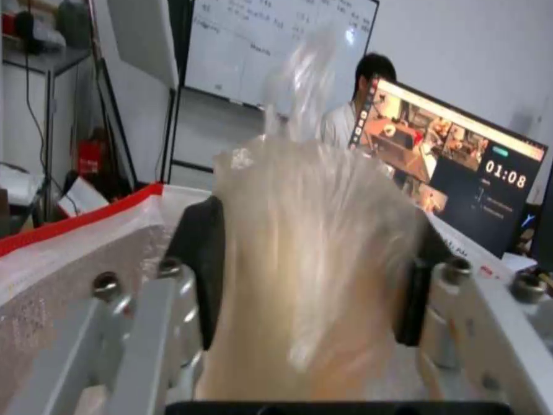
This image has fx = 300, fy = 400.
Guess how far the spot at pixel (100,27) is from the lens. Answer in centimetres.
244.2 centimetres.
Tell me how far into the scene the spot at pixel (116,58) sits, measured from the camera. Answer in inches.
99.8 inches.
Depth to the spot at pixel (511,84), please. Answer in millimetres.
3824 millimetres.
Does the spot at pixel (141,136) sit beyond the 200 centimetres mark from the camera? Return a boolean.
True
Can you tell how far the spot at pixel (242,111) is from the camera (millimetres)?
2962 millimetres.
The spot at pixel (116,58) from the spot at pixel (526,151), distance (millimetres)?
2793 millimetres.
